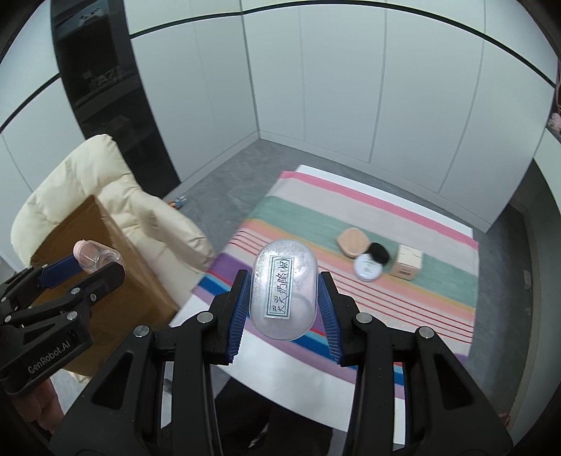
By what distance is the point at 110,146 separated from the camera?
0.480m

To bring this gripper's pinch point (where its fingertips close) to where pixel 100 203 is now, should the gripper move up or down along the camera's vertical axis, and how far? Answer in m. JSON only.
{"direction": "up", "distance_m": 0.074}

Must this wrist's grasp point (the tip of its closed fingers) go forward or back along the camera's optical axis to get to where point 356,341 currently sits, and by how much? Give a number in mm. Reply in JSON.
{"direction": "back", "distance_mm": 64}

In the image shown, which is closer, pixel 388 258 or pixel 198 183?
pixel 388 258

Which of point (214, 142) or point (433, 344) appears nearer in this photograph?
point (433, 344)

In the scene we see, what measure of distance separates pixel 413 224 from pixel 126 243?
65.5cm

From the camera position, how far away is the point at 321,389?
266 millimetres

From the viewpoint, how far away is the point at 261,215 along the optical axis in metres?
0.512

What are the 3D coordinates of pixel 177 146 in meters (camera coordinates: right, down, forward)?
(-0.609, -0.440, 1.118)

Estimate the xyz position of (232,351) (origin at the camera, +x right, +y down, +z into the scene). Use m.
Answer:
(-0.018, 0.048, 0.069)

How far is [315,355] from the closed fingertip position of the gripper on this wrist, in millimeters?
262

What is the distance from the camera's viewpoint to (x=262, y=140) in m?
1.644

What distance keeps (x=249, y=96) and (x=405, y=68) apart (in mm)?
1070

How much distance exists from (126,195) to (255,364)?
56.7cm

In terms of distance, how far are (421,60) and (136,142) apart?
4.764 feet

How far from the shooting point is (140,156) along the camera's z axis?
946mm

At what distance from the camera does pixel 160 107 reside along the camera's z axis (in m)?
0.903

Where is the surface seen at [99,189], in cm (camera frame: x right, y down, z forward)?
(-56.8, -9.9, 49.0)

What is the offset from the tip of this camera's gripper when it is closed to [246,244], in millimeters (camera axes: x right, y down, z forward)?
(-77, 13, 332)

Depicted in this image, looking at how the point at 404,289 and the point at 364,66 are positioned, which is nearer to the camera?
the point at 404,289

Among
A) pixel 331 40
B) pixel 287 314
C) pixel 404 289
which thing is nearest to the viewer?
pixel 287 314

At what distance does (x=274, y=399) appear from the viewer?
261 millimetres

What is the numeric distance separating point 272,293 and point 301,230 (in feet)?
1.224

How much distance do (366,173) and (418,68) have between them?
0.750 metres

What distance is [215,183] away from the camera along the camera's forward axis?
1.347 meters

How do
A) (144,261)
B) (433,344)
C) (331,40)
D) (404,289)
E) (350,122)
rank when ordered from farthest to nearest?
(350,122) → (331,40) → (144,261) → (404,289) → (433,344)

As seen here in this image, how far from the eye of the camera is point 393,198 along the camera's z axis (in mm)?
518
